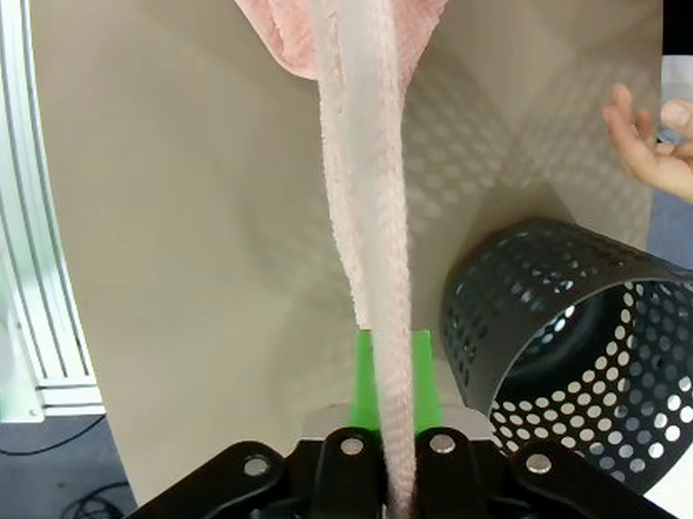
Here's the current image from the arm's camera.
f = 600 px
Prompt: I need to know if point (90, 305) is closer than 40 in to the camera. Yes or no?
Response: yes

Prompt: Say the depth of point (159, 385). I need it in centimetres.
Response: I'd say 58.5 cm.

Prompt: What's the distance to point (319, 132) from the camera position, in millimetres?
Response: Around 511 mm.

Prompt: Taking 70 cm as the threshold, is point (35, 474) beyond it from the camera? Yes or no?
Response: yes

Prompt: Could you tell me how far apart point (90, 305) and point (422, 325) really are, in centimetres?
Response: ~32.6 cm

